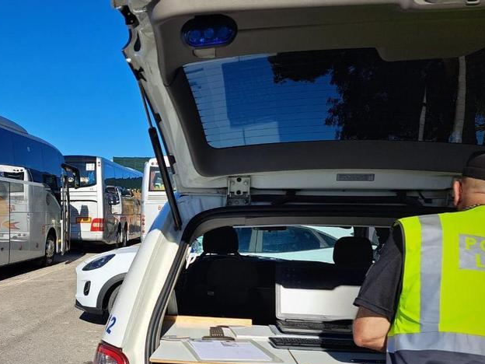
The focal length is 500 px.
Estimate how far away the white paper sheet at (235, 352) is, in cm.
239.6
